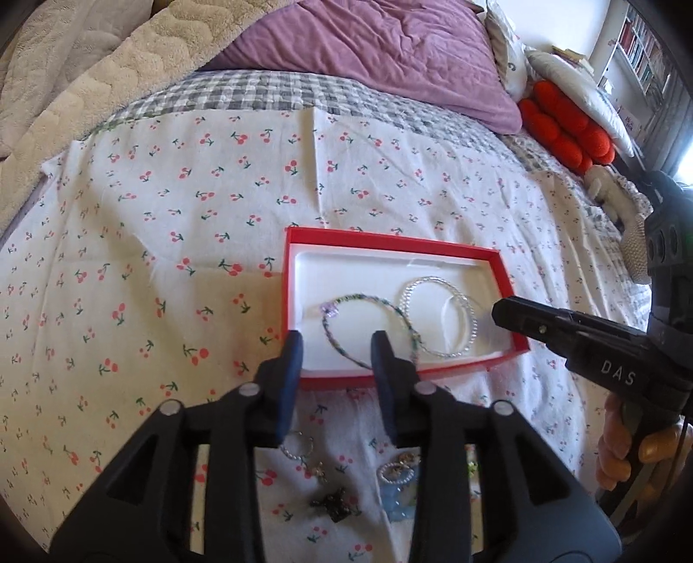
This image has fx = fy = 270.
> Quick one: the surface at 157,360 or the surface at 482,70, which is farther out from the camera?
surface at 482,70
> depth from camera for the surface at 565,276
Report lengths in centimeters.
29.5
> Which one is closer up, the surface at 140,376 or the surface at 225,165?
surface at 140,376
> Estimate depth: the surface at 398,498. Report lengths in centimeters.
12.9
> How far is the surface at 254,427 from me, looking through this camera in centimeters?
6.4
